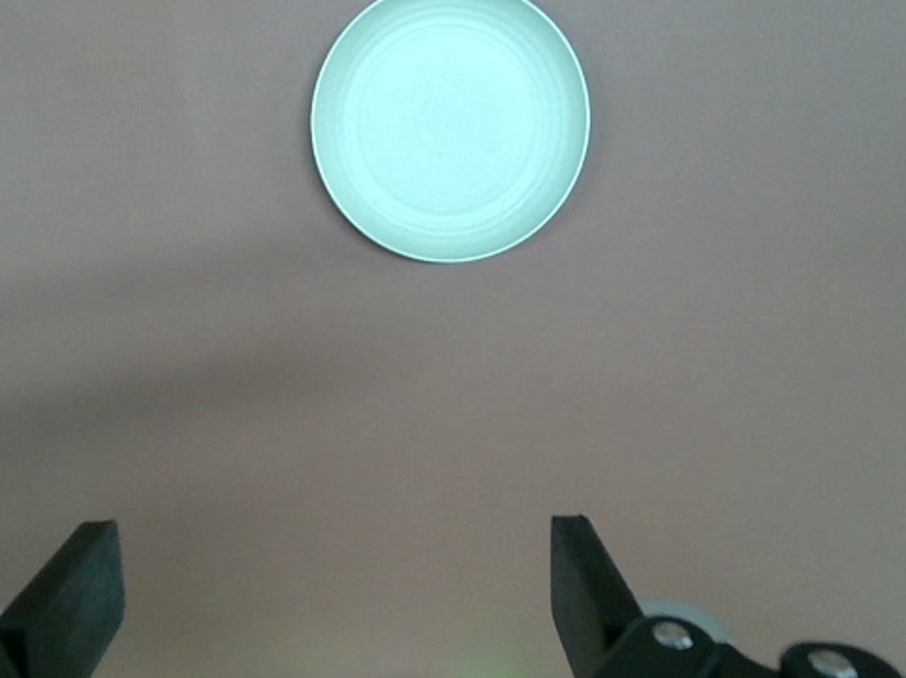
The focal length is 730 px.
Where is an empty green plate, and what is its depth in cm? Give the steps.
Position in the image: (450, 121)
Edges: (311, 120), (591, 120)
Span in the image = 591 - 311 = 280 px
Real span ≈ 22.5 cm
Depth = focal length · real span / span in the image = 730 · 22.5 / 280 = 58.7 cm
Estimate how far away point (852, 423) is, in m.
0.662
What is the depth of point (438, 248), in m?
0.603
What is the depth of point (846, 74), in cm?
60.9
